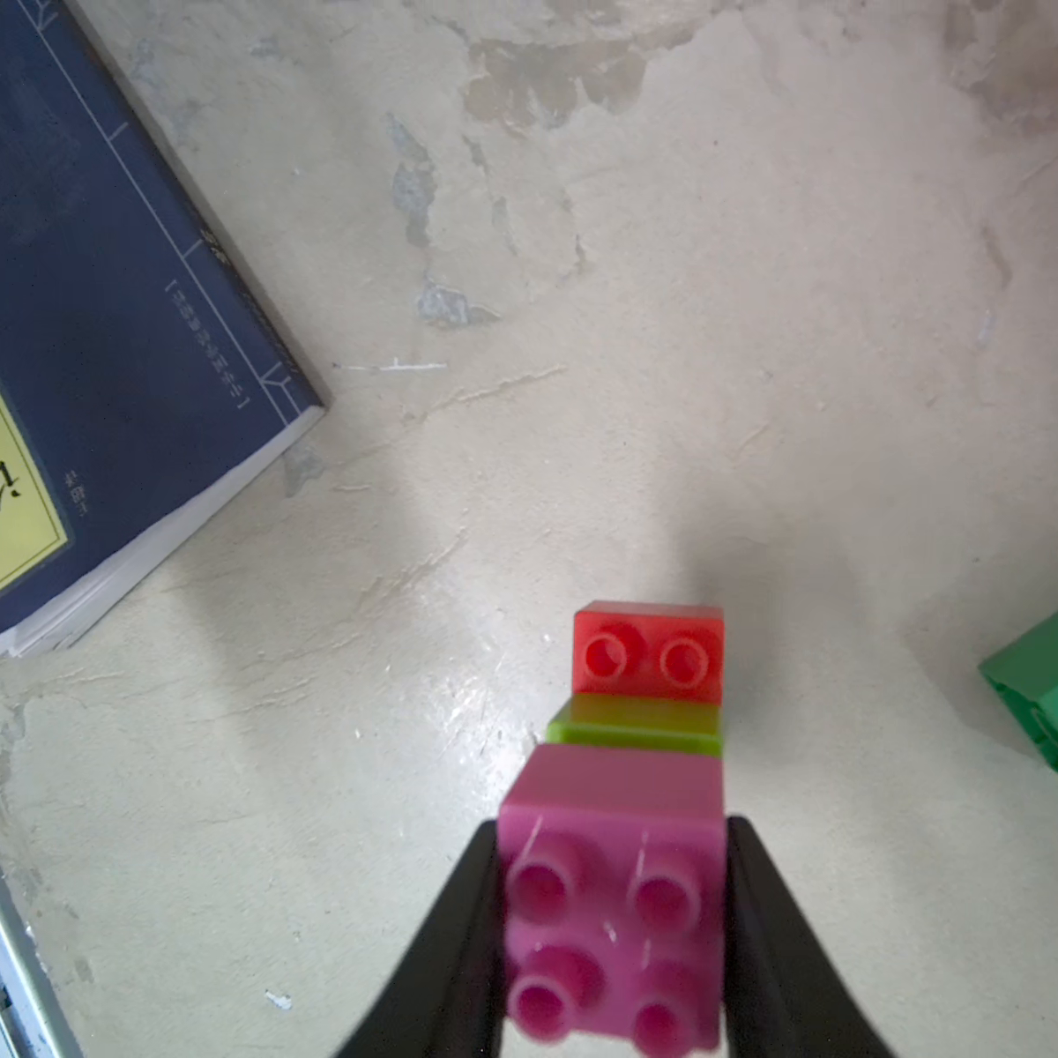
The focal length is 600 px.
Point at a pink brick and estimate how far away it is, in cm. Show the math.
Pixel: (614, 906)
Endpoints: (508, 898), (723, 903)
Span in pixels = √((723 − 508)² + (903 − 898)²) = 215 px
Real span ≈ 3.0 cm
Depth = focal length × real span ÷ span in pixels = 600 × 3.0 ÷ 215 = 8.4 cm
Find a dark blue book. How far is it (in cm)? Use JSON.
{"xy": [45, 338], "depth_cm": 20.2}
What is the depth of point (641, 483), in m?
0.183
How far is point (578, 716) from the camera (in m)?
0.115
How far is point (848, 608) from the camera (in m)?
0.174
